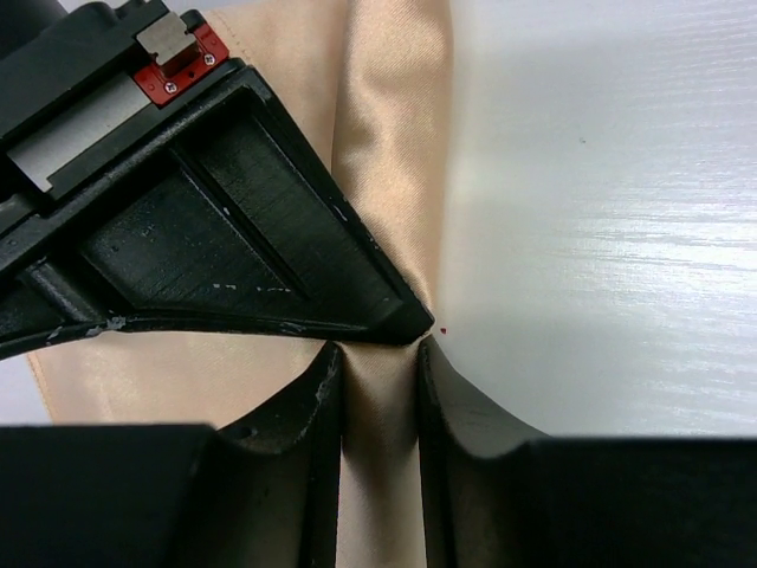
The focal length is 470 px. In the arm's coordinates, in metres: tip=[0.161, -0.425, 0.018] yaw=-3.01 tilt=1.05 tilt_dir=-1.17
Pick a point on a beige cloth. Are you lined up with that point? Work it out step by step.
Beige cloth: pixel (358, 70)
Going straight down, the gripper lands at: (379, 343)
Gap right in the picture ≈ -0.004 m
Gap up in the picture ≈ 0.091 m
Picture right, in the arm's axes = (cos(yaw), sin(yaw)) = (cos(-3.01), sin(-3.01)) = (-0.991, -0.131)
Picture up, in the arm's axes = (-sin(yaw), cos(yaw)) = (0.131, -0.991)
Move = gap right × picture right + gap up × picture up = -0.004 × (-0.991, -0.131) + 0.091 × (0.131, -0.991) = (0.016, -0.090) m
Goal = tip + move = (0.161, -0.425) + (0.016, -0.090) = (0.177, -0.515) m
Length of the move = √(0.016² + (-0.090)²) = 0.091 m
Lined up (within 0.02 m)? 0.091 ≥ 0.02, so no
